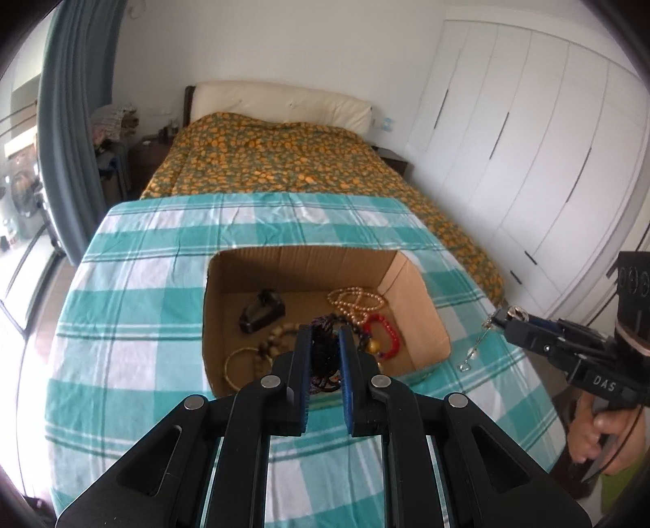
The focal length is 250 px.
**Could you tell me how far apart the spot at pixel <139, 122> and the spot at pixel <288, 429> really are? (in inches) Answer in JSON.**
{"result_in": 103.7}

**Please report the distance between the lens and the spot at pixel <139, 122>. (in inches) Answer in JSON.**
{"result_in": 60.6}

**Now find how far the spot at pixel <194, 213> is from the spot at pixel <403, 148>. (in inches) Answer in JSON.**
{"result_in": 110.0}

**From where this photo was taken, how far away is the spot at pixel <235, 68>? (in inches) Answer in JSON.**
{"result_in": 61.5}

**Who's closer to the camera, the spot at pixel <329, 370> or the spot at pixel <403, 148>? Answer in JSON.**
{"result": "spot at pixel <329, 370>"}

